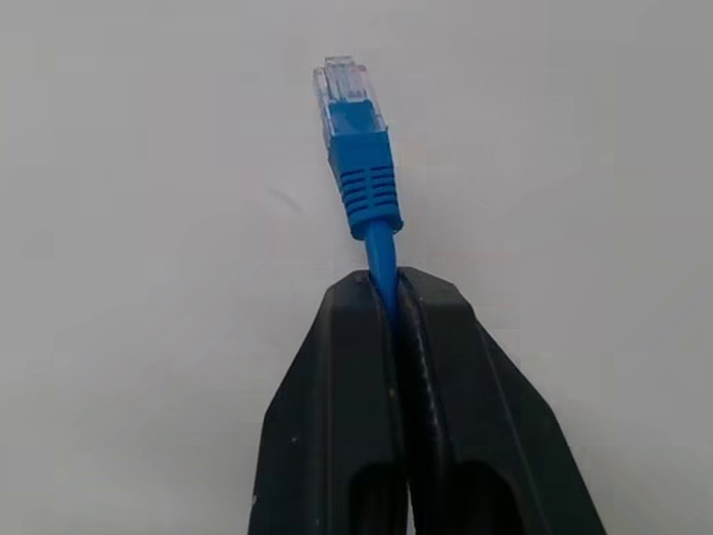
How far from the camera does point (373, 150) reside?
10.7 centimetres

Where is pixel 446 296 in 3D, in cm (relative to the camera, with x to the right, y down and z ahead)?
(1.2, 0.4, 8.1)

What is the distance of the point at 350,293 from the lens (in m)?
0.083

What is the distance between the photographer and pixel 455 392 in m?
0.066

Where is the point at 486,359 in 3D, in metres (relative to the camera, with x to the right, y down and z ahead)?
(0.016, 0.011, 0.071)

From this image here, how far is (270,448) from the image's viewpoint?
0.064 metres

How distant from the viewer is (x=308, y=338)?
0.251ft

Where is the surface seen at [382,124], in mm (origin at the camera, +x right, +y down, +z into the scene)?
(5, -28, 112)

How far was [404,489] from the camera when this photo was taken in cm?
6.2

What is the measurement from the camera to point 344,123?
4.40 inches

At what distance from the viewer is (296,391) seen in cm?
6.8

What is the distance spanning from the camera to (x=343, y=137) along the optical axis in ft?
0.357
